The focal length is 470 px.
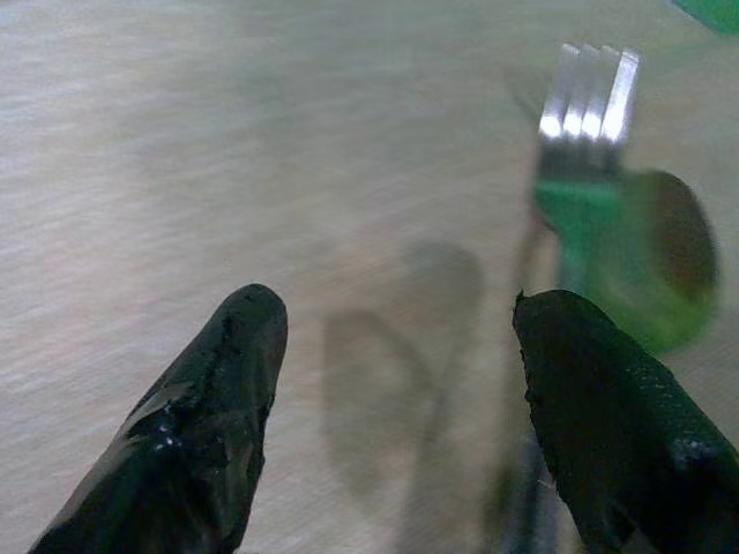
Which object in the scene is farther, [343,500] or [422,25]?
[422,25]

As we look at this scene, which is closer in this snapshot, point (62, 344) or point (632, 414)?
point (632, 414)

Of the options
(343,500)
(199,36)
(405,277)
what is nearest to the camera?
(343,500)

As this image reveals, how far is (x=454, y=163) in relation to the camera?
0.507 ft

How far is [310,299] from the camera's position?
13.0 cm

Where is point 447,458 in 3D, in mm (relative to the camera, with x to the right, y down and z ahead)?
(19, 45, 113)

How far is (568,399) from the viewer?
0.253ft

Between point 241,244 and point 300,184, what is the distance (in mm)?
27

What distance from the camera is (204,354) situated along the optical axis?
73mm

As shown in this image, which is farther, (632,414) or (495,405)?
(495,405)

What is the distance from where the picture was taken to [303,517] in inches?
4.14

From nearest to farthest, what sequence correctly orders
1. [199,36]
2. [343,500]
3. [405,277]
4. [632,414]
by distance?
[632,414]
[343,500]
[405,277]
[199,36]

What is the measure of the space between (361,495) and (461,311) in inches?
2.14

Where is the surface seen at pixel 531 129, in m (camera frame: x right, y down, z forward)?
(0.056, -0.050, 0.163)

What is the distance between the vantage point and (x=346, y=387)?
120 millimetres

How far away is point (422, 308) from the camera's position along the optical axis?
0.131 m

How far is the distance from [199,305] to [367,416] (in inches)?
2.13

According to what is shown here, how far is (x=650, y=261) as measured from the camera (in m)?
0.138

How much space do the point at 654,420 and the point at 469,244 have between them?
0.278 feet

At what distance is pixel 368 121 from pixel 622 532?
0.442 ft

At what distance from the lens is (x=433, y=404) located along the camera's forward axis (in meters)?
0.119

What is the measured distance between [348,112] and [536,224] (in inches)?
2.90

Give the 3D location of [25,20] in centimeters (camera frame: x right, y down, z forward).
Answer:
(-12.7, -9.3, 17.2)
